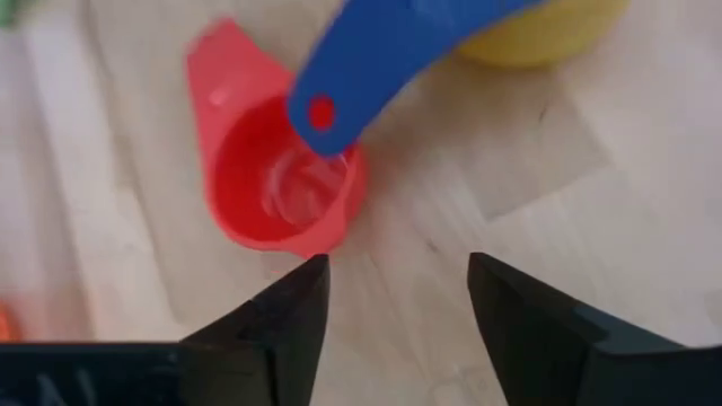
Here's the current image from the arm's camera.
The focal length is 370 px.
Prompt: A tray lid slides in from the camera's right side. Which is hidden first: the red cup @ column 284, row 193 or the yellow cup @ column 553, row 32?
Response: the yellow cup

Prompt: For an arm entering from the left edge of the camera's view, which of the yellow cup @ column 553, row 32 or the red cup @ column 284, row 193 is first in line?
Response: the red cup

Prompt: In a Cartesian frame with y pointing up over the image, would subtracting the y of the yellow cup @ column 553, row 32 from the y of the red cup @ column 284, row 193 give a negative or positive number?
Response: negative

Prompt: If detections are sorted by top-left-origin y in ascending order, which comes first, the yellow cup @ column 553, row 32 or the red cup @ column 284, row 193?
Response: the yellow cup

